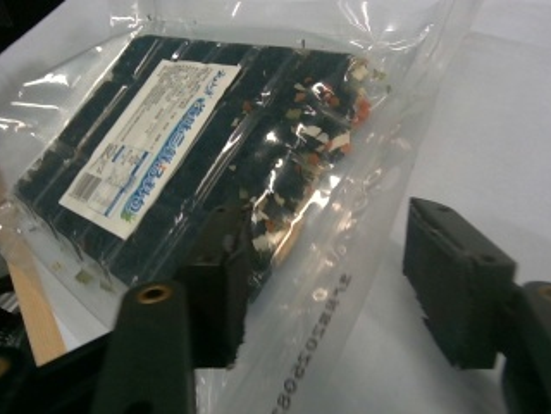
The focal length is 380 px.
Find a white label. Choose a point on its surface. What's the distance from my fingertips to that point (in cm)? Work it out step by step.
Where the fingertips would meet: at (326, 228), depth ~ 11.2 cm
White label: at (138, 154), depth ~ 17.5 cm
Forward = object depth - fingertip depth = 17.5 - 11.2 = 6.3 cm
Right of the fingertips ~ -8.3 cm
Down from the fingertips ~ -3.1 cm
Distance = sqrt(forward**2 + right**2 + down**2) = sqrt(6.3**2 + (-8.3)**2 + (-3.1)**2) = 10.9 cm
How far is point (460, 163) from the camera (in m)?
0.136
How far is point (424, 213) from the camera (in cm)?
9.2
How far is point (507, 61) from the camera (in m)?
0.148
